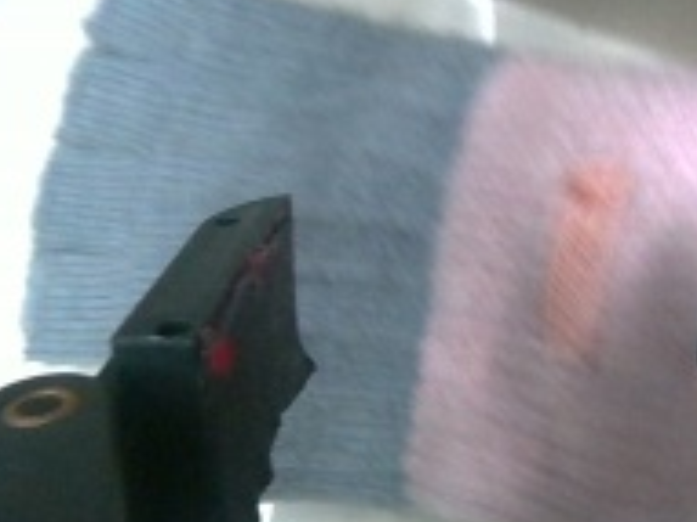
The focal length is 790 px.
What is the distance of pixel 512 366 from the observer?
5.84 inches

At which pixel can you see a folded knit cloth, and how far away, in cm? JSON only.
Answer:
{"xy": [388, 290], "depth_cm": 16.0}

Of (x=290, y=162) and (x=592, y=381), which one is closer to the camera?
(x=592, y=381)

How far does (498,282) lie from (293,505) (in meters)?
0.07

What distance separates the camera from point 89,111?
0.19 m

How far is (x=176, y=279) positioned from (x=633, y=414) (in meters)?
0.09

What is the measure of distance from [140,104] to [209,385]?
0.13 meters

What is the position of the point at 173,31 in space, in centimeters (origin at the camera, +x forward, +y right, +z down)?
(19.7, -4.2, -5.6)

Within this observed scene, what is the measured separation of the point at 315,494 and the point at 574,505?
0.05 m

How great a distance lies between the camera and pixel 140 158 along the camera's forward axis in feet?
0.60

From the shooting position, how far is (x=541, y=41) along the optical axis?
17.1 cm

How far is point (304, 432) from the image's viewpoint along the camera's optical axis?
166 millimetres

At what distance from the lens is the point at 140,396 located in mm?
76

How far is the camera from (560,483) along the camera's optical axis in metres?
0.14

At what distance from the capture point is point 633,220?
14.3cm

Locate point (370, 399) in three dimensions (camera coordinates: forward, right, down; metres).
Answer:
(0.160, 0.005, 0.028)

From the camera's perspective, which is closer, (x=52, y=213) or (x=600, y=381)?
(x=600, y=381)

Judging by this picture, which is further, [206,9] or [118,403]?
[206,9]
